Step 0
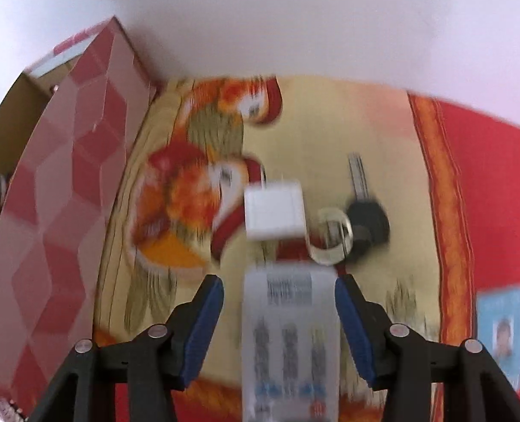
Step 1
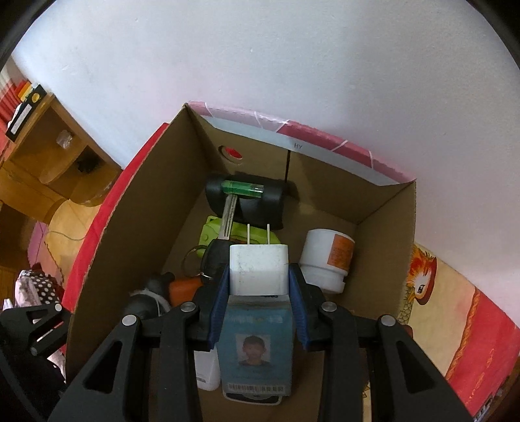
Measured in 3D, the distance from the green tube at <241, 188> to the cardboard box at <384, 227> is 10.9 cm.
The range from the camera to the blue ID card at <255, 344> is 12.3 cm.
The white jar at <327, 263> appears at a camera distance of 14.0 cm.
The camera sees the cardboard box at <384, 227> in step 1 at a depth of 12.5 cm.
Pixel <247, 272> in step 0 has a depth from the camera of 14.9 cm.
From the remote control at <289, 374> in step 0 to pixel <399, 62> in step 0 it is 24.0 cm.
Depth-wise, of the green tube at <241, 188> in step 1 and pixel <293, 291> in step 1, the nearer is pixel <293, 291> in step 1.
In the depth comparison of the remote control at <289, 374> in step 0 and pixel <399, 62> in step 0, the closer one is the remote control at <289, 374> in step 0.
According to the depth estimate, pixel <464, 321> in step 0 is 12.1 cm from the camera.
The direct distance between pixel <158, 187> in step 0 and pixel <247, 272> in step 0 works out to 9.7 cm.
